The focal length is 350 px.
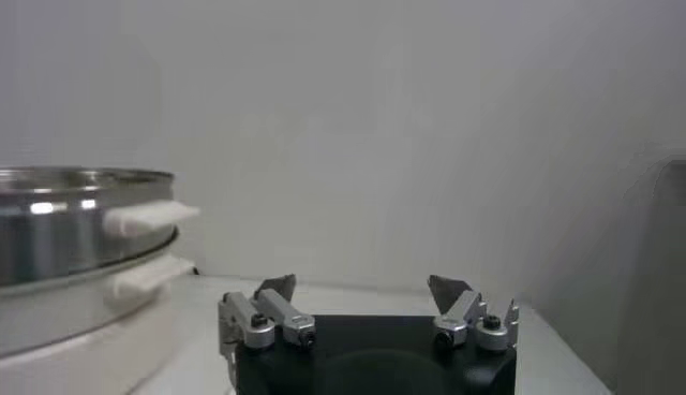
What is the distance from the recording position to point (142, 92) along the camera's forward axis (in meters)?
0.673

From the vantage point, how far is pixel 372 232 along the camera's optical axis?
658 mm

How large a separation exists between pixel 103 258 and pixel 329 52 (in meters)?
0.481

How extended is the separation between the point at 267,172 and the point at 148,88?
282 millimetres

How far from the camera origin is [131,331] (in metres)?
0.349

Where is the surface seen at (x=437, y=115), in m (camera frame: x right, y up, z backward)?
(0.160, 0.147, -0.618)

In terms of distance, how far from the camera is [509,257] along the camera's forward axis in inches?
25.04

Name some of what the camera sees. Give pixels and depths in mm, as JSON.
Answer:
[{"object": "steamer", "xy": [64, 215], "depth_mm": 286}]

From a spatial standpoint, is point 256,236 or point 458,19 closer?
point 458,19

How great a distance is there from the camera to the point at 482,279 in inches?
25.46

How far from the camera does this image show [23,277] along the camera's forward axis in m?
0.270

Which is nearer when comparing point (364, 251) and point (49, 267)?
point (49, 267)

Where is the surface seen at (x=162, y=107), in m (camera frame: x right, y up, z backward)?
(-0.356, 0.175, -0.673)

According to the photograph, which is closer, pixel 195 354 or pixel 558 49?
pixel 195 354

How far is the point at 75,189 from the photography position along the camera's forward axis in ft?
0.956

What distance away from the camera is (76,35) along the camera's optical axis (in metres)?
0.674

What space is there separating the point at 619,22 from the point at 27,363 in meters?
0.866

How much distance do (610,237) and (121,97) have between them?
0.944 m
